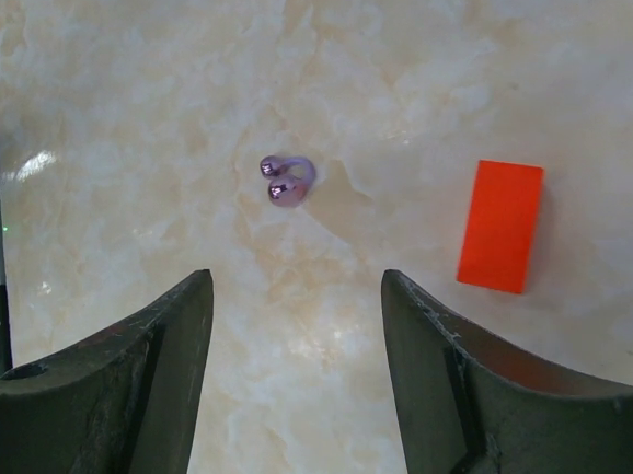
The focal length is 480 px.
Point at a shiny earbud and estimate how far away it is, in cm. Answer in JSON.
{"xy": [288, 186], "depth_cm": 23.6}
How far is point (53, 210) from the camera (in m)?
0.32
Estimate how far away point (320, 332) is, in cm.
23.1
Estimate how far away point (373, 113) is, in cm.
23.8
